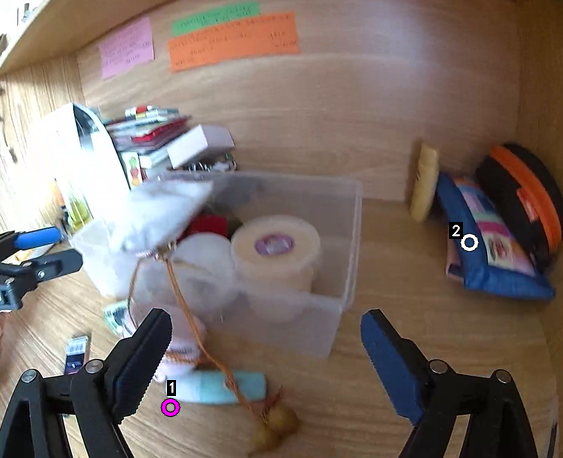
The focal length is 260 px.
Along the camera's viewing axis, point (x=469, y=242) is 7.7 inches out.
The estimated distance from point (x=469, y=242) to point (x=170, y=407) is 11.3 inches.
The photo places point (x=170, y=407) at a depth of 5.6 inches.
